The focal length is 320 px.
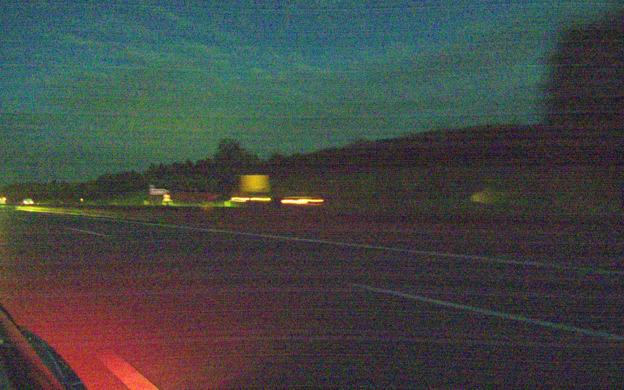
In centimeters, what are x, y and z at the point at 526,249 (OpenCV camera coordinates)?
(525, 128, 776)

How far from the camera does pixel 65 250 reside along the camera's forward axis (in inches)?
388

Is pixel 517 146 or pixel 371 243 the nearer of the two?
pixel 371 243

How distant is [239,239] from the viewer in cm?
1155

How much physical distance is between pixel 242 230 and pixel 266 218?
1338 millimetres

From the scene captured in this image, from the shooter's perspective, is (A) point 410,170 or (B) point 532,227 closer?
(B) point 532,227

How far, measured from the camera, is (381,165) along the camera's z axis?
43428 millimetres

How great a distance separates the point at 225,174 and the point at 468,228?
69526 mm

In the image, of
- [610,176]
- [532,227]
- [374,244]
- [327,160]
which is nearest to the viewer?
[532,227]

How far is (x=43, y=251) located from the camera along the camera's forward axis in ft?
32.0

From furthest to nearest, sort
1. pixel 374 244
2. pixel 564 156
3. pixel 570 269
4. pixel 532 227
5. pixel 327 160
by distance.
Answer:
pixel 327 160 > pixel 564 156 > pixel 374 244 > pixel 532 227 > pixel 570 269

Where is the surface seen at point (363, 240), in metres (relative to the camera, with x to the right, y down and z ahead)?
(1.84, 1.49, 10.60)

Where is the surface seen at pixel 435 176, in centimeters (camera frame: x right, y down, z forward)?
(1421, -190, 3598)

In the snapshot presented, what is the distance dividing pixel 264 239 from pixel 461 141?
33.1 meters

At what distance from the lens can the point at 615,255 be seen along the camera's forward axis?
6.72 meters

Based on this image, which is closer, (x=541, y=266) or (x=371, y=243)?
(x=541, y=266)

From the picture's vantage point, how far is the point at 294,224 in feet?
42.8

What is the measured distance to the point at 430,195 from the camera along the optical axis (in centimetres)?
3303

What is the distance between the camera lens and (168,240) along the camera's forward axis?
461 inches

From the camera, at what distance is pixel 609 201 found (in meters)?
23.2

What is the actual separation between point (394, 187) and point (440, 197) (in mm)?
6451

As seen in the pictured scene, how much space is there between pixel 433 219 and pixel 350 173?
37.7 m

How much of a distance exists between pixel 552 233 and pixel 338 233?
6.03 m
